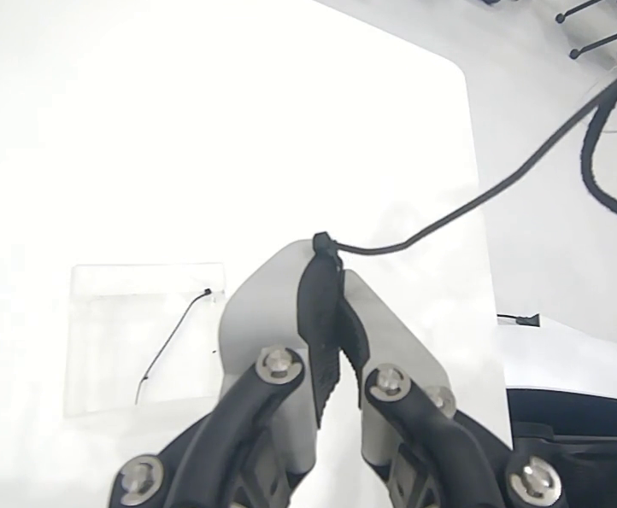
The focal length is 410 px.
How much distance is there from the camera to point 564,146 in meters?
1.870

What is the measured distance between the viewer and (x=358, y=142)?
451 mm

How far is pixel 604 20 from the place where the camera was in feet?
8.894

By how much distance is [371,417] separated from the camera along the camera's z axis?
0.085 meters

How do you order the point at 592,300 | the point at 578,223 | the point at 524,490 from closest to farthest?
the point at 524,490 < the point at 592,300 < the point at 578,223

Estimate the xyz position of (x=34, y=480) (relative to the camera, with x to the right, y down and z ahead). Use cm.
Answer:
(-15.6, 12.8, 22.7)

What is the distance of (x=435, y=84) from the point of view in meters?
0.555

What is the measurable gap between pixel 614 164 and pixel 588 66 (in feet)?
2.490

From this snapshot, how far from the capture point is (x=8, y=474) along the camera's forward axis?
0.225m

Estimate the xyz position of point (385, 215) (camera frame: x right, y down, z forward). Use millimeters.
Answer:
(78, -39, 410)

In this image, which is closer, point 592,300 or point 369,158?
point 369,158

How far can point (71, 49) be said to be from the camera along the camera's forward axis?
0.393 m

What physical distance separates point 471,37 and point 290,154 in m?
2.068

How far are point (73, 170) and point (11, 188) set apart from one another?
45 millimetres

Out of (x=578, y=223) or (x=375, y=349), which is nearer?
(x=375, y=349)

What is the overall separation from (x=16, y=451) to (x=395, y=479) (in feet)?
0.808

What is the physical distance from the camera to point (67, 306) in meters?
0.281

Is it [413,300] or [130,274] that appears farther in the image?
[413,300]

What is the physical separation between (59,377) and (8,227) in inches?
4.64

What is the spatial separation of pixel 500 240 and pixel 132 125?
141.6 cm

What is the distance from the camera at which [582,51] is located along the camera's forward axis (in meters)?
2.262

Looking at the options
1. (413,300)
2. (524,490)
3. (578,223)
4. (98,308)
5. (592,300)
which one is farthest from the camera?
(578,223)

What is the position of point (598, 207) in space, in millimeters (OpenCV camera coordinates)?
(1296, -213, 1734)
